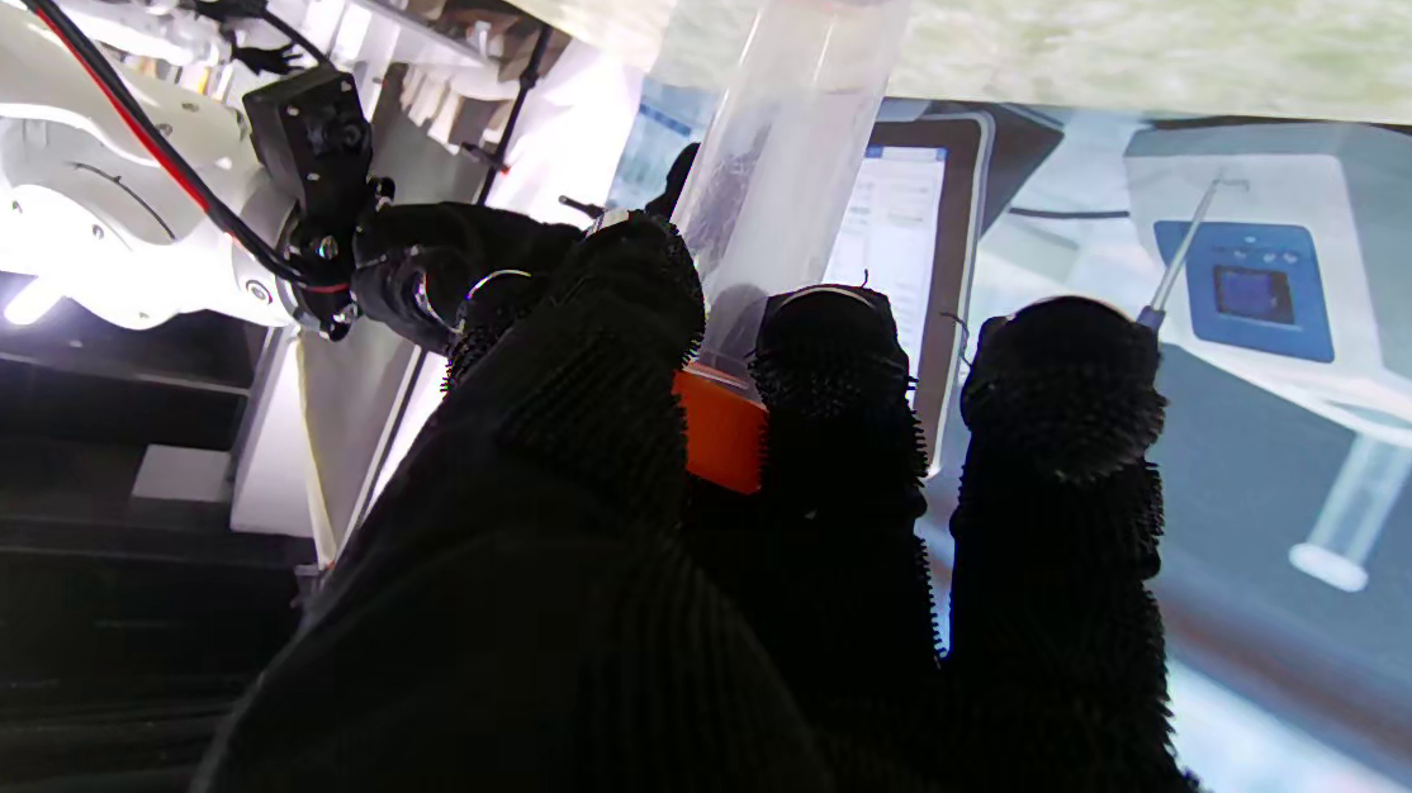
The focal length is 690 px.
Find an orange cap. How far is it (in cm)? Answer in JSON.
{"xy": [719, 436], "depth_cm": 12.5}
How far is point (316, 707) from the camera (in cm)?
4.7
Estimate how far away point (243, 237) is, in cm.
27.7
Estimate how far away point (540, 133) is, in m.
1.333
